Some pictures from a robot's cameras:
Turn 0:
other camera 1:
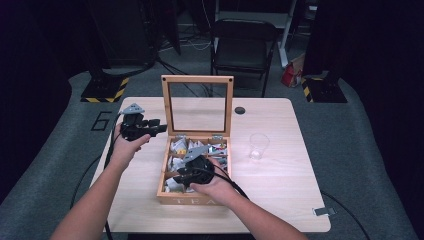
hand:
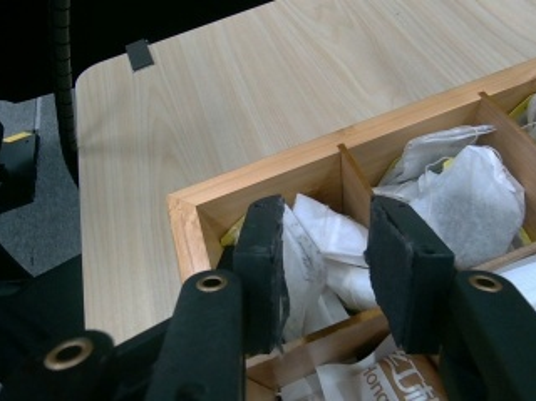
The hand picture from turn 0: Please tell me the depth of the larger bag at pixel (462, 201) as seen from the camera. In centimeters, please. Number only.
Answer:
13.4
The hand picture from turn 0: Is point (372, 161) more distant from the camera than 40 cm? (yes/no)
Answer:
no
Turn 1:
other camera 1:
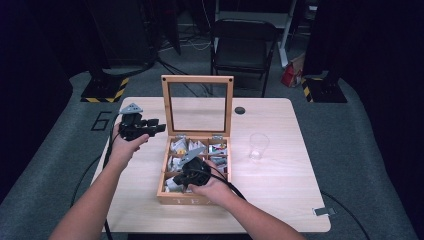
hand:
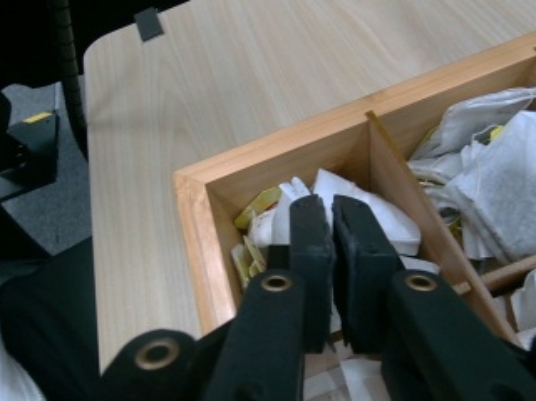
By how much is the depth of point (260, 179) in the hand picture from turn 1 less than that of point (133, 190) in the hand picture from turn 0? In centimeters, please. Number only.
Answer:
12.3
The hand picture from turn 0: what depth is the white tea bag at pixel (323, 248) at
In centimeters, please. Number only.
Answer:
14.4
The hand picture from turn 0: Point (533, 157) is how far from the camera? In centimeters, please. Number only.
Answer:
14.0
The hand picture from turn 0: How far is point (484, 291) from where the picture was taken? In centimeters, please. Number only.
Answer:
6.3
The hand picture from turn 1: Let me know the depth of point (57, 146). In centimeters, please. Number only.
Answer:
123.7
